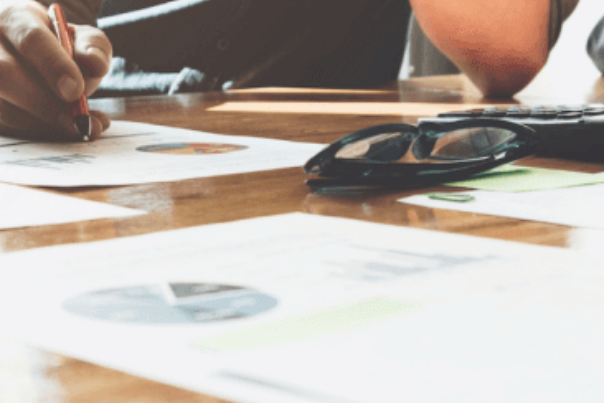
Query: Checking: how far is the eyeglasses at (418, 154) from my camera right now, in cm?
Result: Around 68.9 centimeters.
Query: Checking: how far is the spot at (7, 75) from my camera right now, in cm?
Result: Around 85.2 centimeters.
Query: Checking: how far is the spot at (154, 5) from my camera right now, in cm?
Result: Around 140.3 centimeters.
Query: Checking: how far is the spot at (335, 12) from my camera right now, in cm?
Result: Around 139.8 centimeters.
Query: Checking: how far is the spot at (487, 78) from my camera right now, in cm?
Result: Around 115.2 centimeters.
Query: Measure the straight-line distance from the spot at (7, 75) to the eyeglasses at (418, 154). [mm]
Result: Around 264 millimeters.
